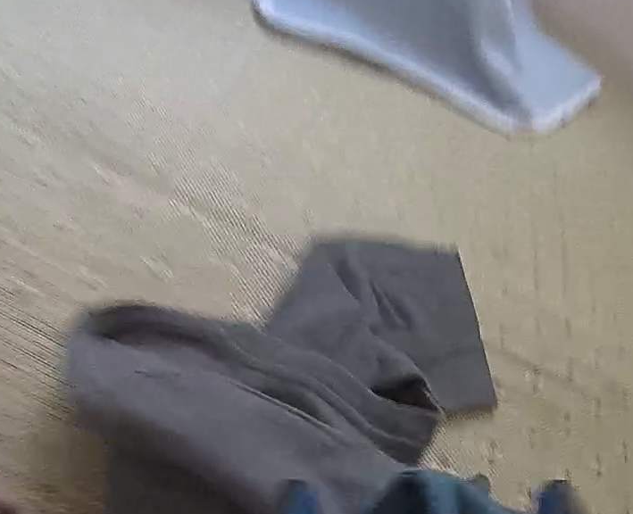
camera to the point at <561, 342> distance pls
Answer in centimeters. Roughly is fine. 39 cm
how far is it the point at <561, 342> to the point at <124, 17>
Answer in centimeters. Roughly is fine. 47 cm
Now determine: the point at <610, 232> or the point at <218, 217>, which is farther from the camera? The point at <610, 232>
